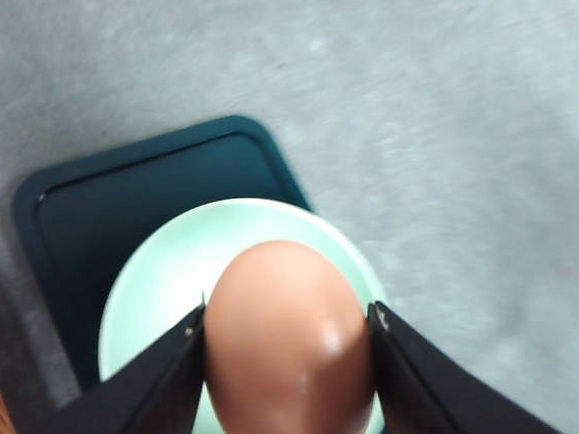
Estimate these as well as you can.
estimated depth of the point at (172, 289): 246 mm
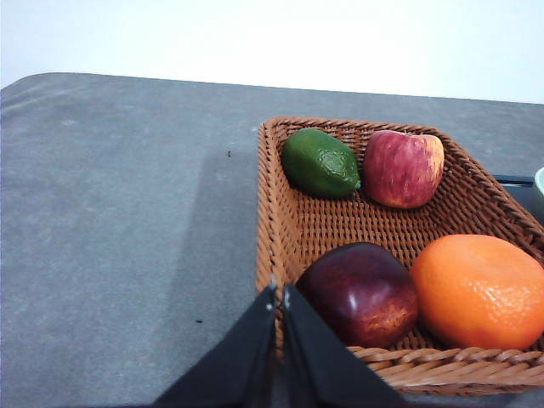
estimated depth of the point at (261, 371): 83 mm
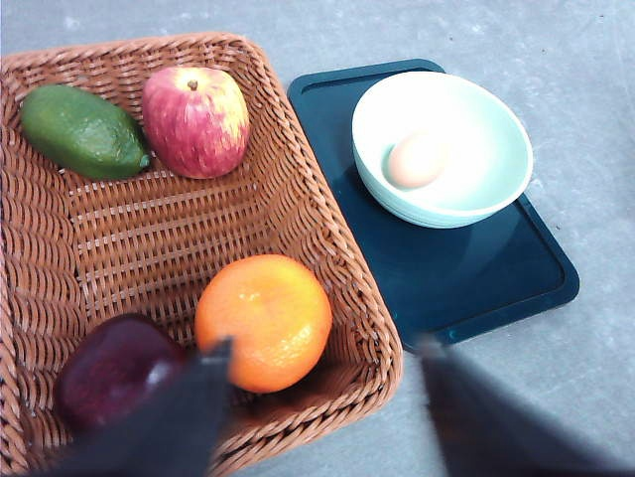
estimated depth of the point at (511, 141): 360 mm
